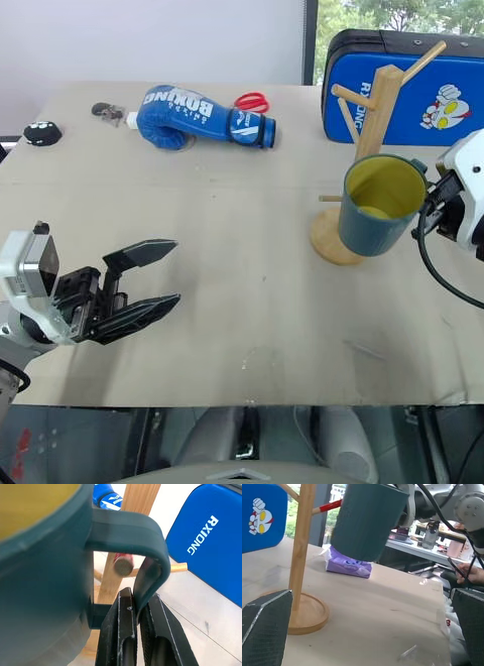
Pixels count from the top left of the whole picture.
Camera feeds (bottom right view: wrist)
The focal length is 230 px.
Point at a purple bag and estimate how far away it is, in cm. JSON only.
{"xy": [348, 565], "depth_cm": 57.1}
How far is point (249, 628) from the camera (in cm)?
6.4
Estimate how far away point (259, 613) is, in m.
0.069
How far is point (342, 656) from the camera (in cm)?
29.8
